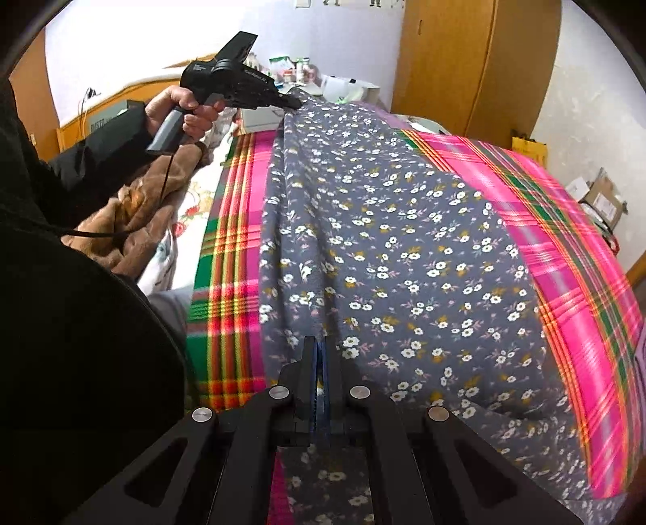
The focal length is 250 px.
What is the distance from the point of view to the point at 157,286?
1.601 ft

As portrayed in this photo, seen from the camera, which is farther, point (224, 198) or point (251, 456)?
point (224, 198)

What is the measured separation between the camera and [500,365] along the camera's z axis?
0.128 metres

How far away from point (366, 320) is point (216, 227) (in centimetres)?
16.3

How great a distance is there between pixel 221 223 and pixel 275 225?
0.061 meters

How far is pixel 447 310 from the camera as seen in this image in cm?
16.4

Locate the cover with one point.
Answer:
(565, 242)

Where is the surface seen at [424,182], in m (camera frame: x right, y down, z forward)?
(0.102, -0.096, 0.223)

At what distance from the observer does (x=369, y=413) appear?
0.229ft

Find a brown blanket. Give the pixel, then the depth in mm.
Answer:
(137,218), 554 mm

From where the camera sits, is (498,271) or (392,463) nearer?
(392,463)

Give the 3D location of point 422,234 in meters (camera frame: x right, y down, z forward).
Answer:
(0.086, -0.038, 0.202)

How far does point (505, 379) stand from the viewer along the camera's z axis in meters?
0.120

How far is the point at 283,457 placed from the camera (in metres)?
0.111

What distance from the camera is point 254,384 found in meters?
0.145

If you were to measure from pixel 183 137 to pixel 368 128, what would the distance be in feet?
0.843

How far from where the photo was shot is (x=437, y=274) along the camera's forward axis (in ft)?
0.591

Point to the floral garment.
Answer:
(403, 263)

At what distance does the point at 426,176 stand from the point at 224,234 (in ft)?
0.679

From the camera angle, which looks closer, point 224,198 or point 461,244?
point 461,244
